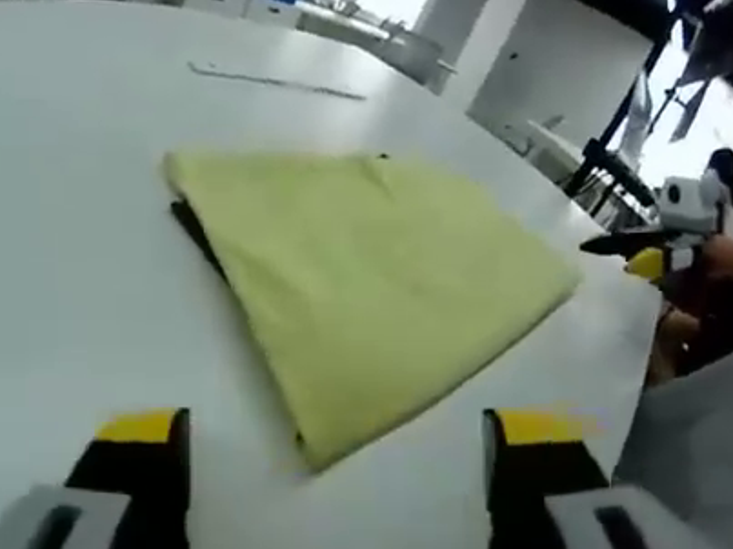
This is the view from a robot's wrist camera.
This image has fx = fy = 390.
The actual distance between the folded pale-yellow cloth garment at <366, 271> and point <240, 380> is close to 11.2 cm.
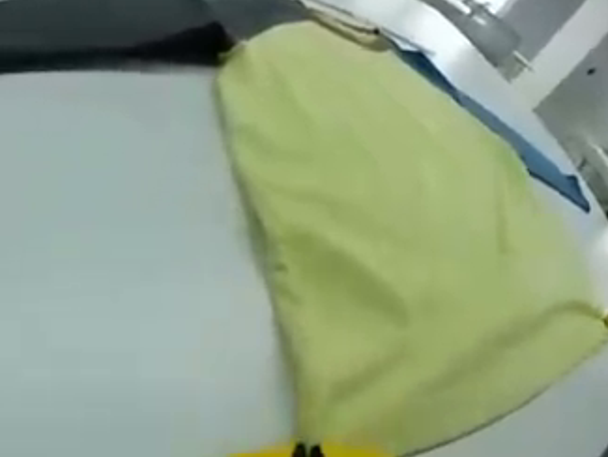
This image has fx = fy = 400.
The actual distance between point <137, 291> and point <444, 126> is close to 33.2 cm.
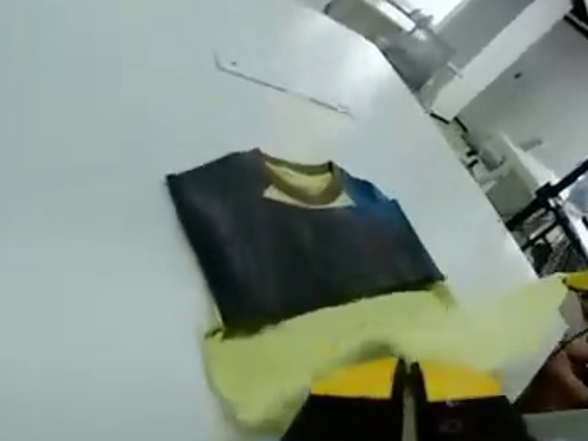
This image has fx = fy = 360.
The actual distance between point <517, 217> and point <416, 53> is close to 231.8 cm.
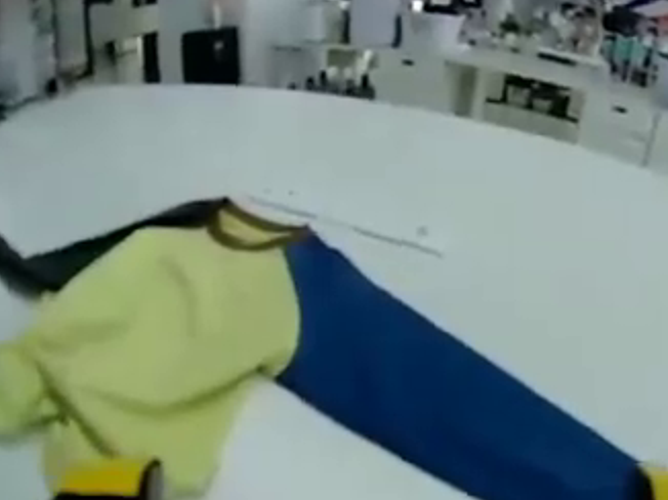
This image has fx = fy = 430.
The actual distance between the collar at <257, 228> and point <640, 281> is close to 47.8 cm.
